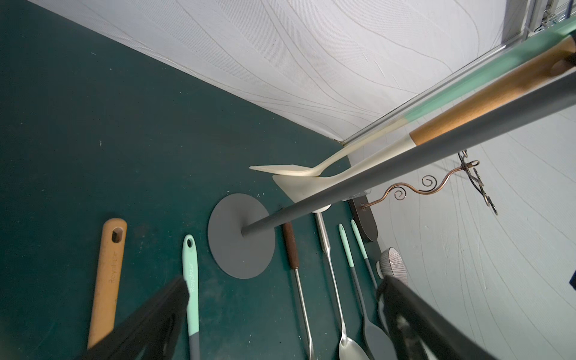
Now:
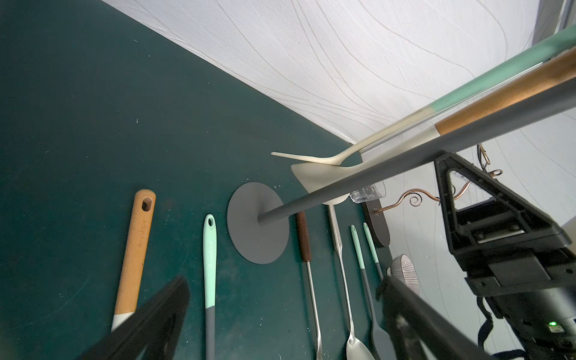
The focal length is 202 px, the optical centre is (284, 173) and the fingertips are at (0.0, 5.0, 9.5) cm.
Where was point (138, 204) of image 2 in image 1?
[107, 236]
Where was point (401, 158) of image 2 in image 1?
[379, 169]
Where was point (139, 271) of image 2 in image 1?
[112, 309]
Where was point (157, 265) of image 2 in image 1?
[132, 298]
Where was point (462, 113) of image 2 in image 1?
[435, 122]
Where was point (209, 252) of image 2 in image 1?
[190, 275]
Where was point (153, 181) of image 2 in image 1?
[123, 207]
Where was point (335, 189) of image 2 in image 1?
[319, 200]
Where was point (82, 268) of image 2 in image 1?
[44, 316]
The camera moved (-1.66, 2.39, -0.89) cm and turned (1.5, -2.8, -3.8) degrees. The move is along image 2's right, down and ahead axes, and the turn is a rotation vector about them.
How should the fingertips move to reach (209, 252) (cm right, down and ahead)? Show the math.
Same point in image 1: (190, 275)
Lens distortion: small
Without the rotation = (190, 275) rotated by (-1.5, 2.8, 3.8) degrees = (194, 273)
Shift in y = 273 - 252 = 21 px
Pixels from centre = 273 - 173 = 100 px
Depth = (focal length · move down - pixels from centre · move ahead) / shift = (202 · 2.39 - 100 · (-0.89)) / 21 = (482.78 - (-89)) / 21 = 571.78 / 21 = 27.2 cm
Right of the camera ≈ -10.1 cm
Down from the camera ≈ 10.0 cm
Offset = (right, down, depth) - fingertips = (-10.1, 10.0, 27.2) - (0.0, 5.0, 9.5) = (-10.1, 5.0, 17.7) cm
Between the fingers? no
